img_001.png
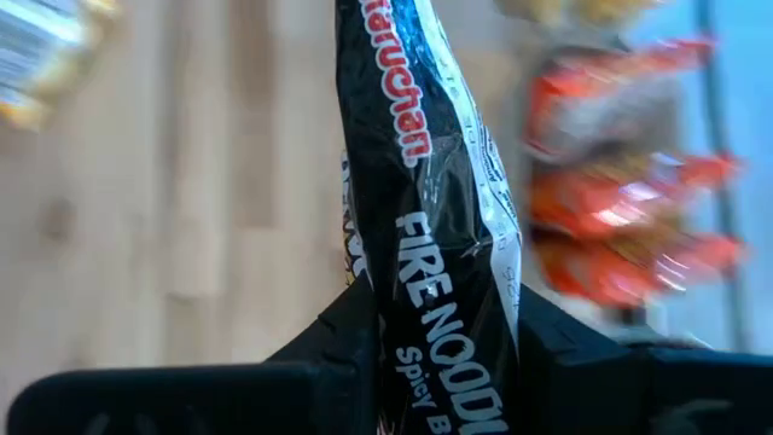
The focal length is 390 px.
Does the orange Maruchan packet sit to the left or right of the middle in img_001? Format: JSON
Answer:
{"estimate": "right"}
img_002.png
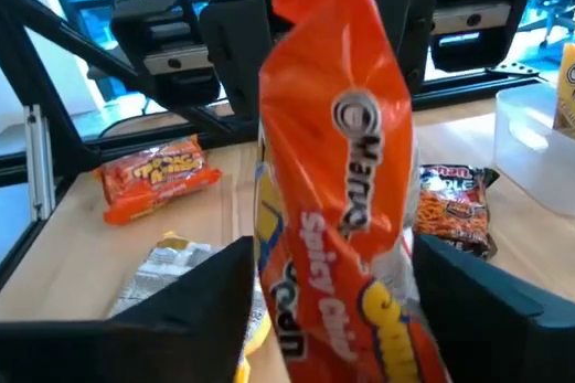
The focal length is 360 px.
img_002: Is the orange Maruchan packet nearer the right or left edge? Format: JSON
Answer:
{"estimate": "left"}
